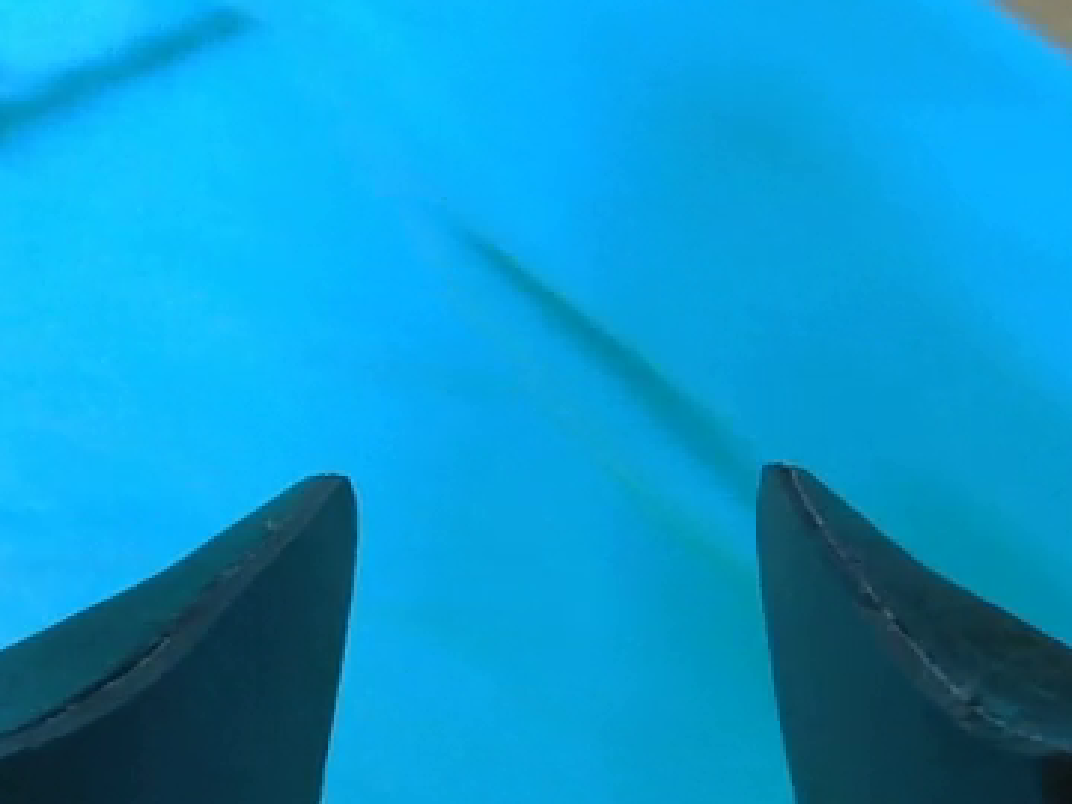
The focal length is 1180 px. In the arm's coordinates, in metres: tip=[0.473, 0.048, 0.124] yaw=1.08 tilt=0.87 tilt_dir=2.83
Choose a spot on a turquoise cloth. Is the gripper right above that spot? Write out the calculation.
Turquoise cloth: at (227, 58)
Spot straight below the gripper: (661, 435)
Error right in the image ~ -0.092 m
Error up in the image ~ 0.079 m
Image right, in the arm's axes = (cos(yaw), sin(yaw)) = (cos(1.08), sin(1.08)) = (0.471, 0.882)
Image up, in the arm's axes = (-sin(yaw), cos(yaw)) = (-0.882, 0.471)
Move = error right * image right + error up * image up = -0.092 * (0.471, 0.882) + 0.079 * (-0.882, 0.471) = (-0.113, -0.044) m
Target = tip + move = (0.473, 0.048) + (-0.113, -0.044) = (0.360, 0.004) m
Length of the move = sqrt((-0.113)**2 + (-0.044)**2) = 0.121 m
Lined up (within 0.02 m)? 0.121 >= 0.02, so no
